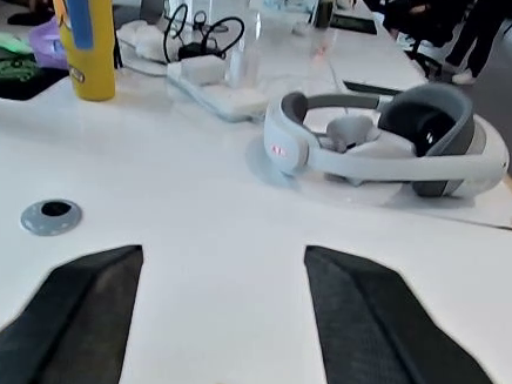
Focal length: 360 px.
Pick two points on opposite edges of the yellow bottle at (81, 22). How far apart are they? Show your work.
Actual size ≈ 7.7 cm
Opposite edges: (59, 24), (111, 20)
Apparent size = sqrt((111 - 59)^2 + (24 - 20)^2) = 52 px
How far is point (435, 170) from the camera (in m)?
0.403
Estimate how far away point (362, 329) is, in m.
0.067
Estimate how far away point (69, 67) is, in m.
0.577
